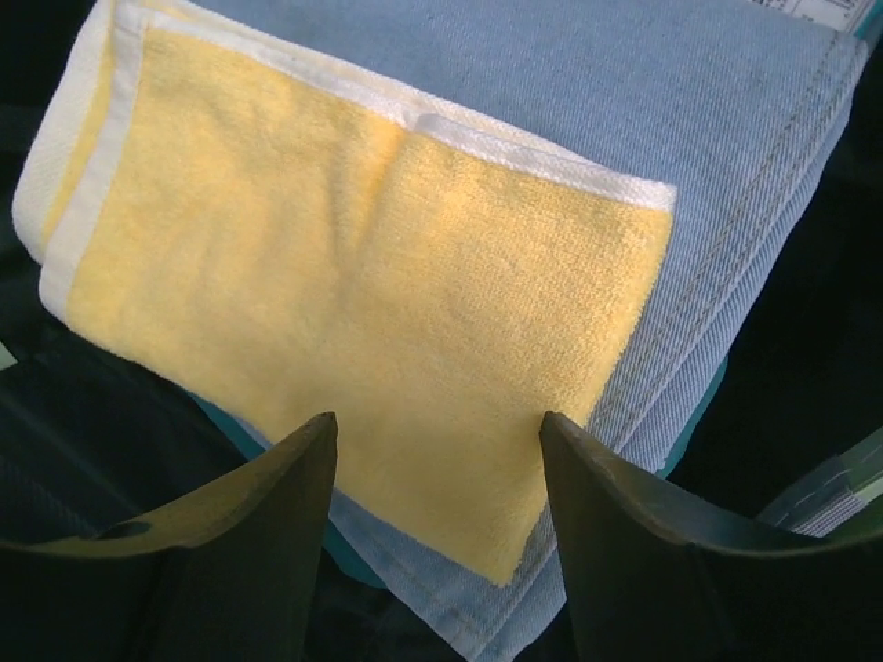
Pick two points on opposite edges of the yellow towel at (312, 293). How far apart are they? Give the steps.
Physical size ≈ 12.9 cm
Opposite edges: (252, 420), (409, 89)
Apparent size = √((409 - 252)² + (420 - 89)²) = 366 px
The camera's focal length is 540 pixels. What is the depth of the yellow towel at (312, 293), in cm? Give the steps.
Depth = focal length · physical size / apparent size = 540 · 12.9 / 366 = 19.0 cm
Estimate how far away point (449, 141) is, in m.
0.159
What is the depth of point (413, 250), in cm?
16.6
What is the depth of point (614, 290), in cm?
14.5
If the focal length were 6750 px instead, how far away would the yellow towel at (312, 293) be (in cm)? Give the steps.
Depth = focal length · physical size / apparent size = 6750 · 12.9 / 366 = 237.9 cm
